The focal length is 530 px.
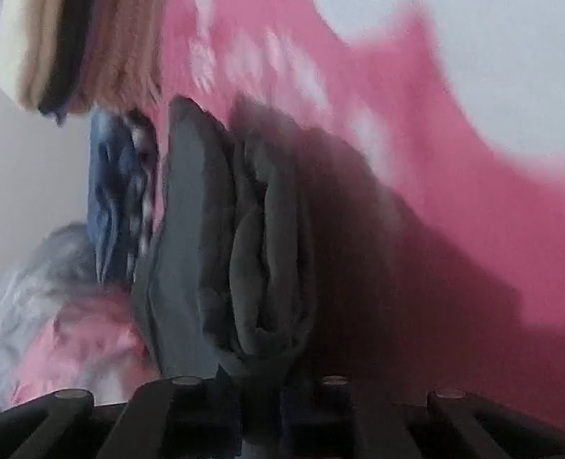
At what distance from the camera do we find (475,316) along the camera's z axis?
147 mm

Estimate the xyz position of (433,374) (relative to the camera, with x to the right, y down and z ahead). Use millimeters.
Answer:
(49, 46, 165)

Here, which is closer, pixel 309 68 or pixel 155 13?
pixel 309 68

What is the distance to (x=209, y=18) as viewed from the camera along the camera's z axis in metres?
0.393

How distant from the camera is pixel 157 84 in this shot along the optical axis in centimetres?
66.8

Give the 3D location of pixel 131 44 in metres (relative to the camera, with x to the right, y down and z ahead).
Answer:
(-0.185, -0.229, 0.620)

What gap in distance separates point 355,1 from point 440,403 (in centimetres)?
16.4

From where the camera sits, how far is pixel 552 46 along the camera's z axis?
0.115m

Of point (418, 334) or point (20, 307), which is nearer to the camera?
point (418, 334)

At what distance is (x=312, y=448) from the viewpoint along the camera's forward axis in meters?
0.092

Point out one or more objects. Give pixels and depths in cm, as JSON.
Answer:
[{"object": "plastic bag", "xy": [48, 311], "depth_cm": 81.7}, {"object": "blue cloth", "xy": [115, 181], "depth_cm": 70.7}]

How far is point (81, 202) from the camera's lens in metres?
1.762

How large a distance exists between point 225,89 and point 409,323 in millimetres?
239

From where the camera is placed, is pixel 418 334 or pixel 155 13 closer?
pixel 418 334

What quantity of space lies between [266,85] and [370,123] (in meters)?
0.113

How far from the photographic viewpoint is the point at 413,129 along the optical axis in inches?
6.79

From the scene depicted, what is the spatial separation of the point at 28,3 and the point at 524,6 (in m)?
0.581

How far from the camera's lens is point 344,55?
0.211 metres
